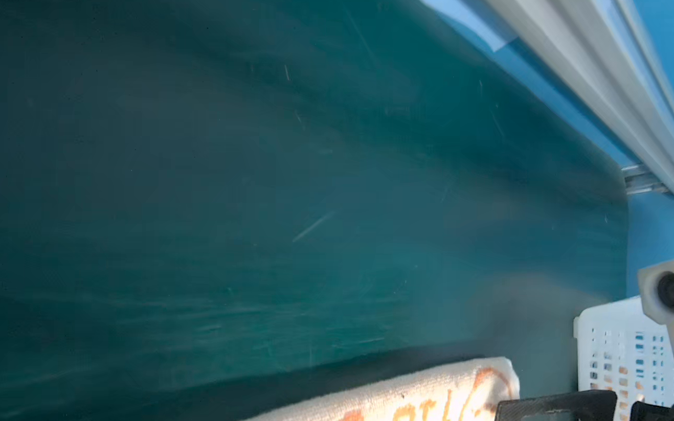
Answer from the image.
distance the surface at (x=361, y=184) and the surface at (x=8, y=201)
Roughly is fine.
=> 118 mm.
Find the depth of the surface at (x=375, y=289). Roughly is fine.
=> 172 mm.
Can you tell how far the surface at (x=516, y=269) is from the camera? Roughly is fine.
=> 253 mm.
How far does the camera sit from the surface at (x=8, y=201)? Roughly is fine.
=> 106 mm.
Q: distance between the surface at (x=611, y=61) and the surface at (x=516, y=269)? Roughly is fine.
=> 141 mm.
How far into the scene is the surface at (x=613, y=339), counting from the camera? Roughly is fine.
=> 275 mm.
